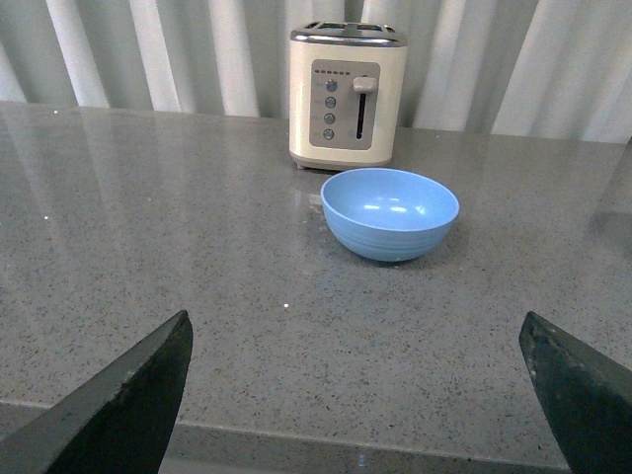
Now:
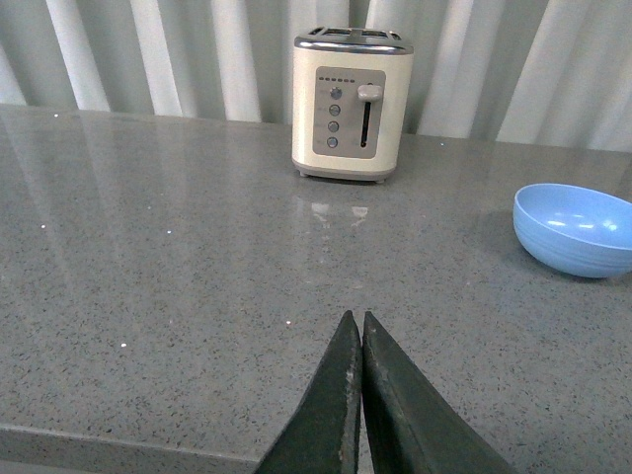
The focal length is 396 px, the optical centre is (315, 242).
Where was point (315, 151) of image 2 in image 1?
[312, 143]
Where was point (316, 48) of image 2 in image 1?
[312, 42]
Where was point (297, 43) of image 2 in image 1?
[293, 37]
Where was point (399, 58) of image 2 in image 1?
[393, 51]
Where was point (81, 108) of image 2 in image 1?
[81, 104]
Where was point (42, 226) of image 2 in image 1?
[45, 217]
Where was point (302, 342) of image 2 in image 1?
[300, 323]
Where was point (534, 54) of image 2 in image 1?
[527, 47]
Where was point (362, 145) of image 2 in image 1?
[358, 137]
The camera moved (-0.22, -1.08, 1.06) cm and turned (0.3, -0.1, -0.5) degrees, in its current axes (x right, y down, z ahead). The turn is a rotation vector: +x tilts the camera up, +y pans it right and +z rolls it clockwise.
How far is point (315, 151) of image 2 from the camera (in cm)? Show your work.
Same point in image 1: (312, 143)
Lens distortion: small
With the camera's turn undone = (312, 143) rotated by (-0.3, 0.1, 0.5) degrees = (314, 145)
Disparity in y = 145 - 151 = -6 px, too small to triangulate
Depth by eye ≈ 53.5 cm
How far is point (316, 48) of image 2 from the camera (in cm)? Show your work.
Same point in image 1: (312, 42)
Lens distortion: small
With the camera's turn undone = (312, 42) rotated by (-0.3, 0.1, 0.5) degrees = (314, 45)
Disparity in y = 45 - 48 = -3 px, too small to triangulate
Depth by eye ≈ 46.6 cm
